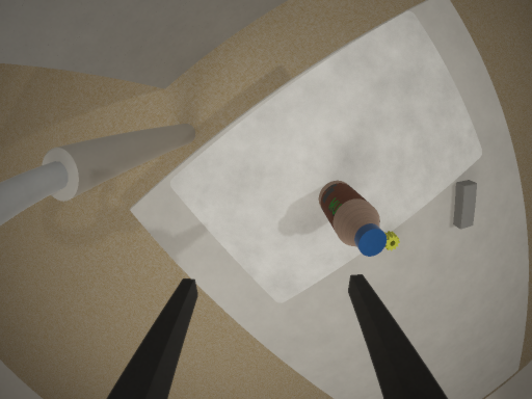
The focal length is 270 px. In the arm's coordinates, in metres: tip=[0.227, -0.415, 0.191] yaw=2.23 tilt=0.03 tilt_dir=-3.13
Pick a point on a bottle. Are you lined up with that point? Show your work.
Bottle: pixel (352, 217)
Going straight down, the gripper lands at: (266, 179)
Gap right in the picture ≈ 0.087 m
Gap up in the picture ≈ -0.015 m
Picture right, in the arm's axes = (cos(yaw), sin(yaw)) = (cos(2.23), sin(2.23)) = (-0.612, 0.790)
Picture up, in the arm's axes = (-sin(yaw), cos(yaw)) = (-0.790, -0.612)
Move = gap right × picture right + gap up × picture up = 0.087 × (-0.612, 0.790) + (-0.015) × (-0.790, -0.612) = (-0.041, 0.078) m
New position = tip + move = (0.227, -0.415) + (-0.041, 0.078) = (0.186, -0.337) m
Distance to move = √((-0.041)² + 0.078²) = 0.088 m
Lined up (within 0.02 m)? 0.088 ≥ 0.02, so no
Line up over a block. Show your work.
Block: pixel (464, 204)
Going straight down, the gripper lands at: (266, 179)
Gap right in the picture ≈ 0.326 m
Gap up in the picture ≈ -0.040 m
Picture right, in the arm's axes = (cos(yaw), sin(yaw)) = (cos(2.23), sin(2.23)) = (-0.612, 0.790)
Picture up, in the arm's axes = (-sin(yaw), cos(yaw)) = (-0.790, -0.612)
Move = gap right × picture right + gap up × picture up = 0.326 × (-0.612, 0.790) + (-0.040) × (-0.790, -0.612) = (-0.168, 0.282) m
New position = tip + move = (0.227, -0.415) + (-0.168, 0.282) = (0.059, -0.133) m
Distance to move = √((-0.168)² + 0.282²) = 0.328 m
Lined up already (within 0.02 m)? 0.328 ≥ 0.02, so no
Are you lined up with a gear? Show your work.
Gear: pixel (392, 240)
Going straight down, the gripper lands at: (266, 179)
Gap right in the picture ≈ 0.191 m
Gap up in the picture ≈ -0.096 m
Picture right, in the arm's axes = (cos(yaw), sin(yaw)) = (cos(2.23), sin(2.23)) = (-0.612, 0.790)
Picture up, in the arm's axes = (-sin(yaw), cos(yaw)) = (-0.790, -0.612)
Move = gap right × picture right + gap up × picture up = 0.191 × (-0.612, 0.790) + (-0.096) × (-0.790, -0.612) = (-0.041, 0.210) m
New position = tip + move = (0.227, -0.415) + (-0.041, 0.210) = (0.186, -0.205) m
Distance to move = √((-0.041)² + 0.210²) = 0.214 m
Lined up (within 0.02 m)? 0.214 ≥ 0.02, so no
